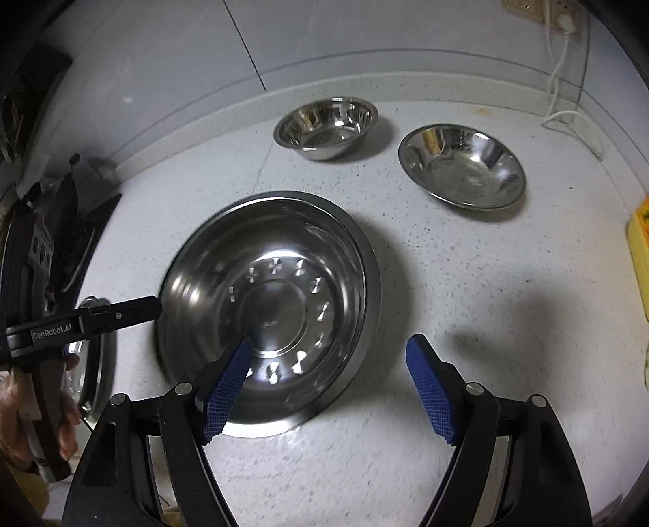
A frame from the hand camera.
Along the camera's viewing axis, the spot at pixel (x=336, y=310) is one hundred eighty millimetres out.
The depth at the spot at pixel (x=325, y=174) is two hundred sixty millimetres.
From where the picture was taken, the spot at pixel (x=147, y=221) is about three hundred twenty-nine millimetres away.
Relative to the camera, the spot at pixel (x=368, y=378) sits at a depth of one hundred sixty-one millimetres.
Of the spot at pixel (x=514, y=356) and the spot at pixel (x=152, y=197), the one with the larger depth is the spot at pixel (x=152, y=197).
